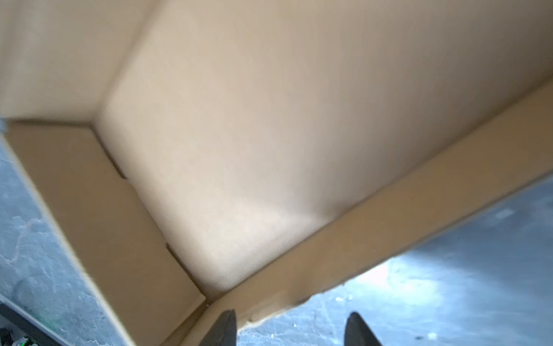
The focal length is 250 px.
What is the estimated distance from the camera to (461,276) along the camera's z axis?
0.112 m

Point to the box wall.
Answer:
[429, 206]

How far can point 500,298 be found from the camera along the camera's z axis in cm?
10.7

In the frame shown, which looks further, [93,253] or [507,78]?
[93,253]

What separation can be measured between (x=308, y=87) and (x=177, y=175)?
0.106 meters

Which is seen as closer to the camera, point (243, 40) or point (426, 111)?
point (426, 111)

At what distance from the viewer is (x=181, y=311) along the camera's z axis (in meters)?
0.168

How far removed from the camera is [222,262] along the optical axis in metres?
0.173

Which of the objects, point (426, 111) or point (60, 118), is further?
point (60, 118)

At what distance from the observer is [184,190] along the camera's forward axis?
17.5 centimetres

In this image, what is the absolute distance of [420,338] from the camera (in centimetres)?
12.5

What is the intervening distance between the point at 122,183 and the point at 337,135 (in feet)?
0.534

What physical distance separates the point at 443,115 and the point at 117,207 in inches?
8.06

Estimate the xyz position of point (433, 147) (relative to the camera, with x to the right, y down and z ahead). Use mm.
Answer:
(72, -11, 109)

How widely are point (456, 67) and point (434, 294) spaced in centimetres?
10.1

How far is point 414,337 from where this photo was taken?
0.412 ft

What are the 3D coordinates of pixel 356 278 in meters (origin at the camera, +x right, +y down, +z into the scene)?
(0.045, 0.056, 0.134)

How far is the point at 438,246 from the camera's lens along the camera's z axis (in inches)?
4.49
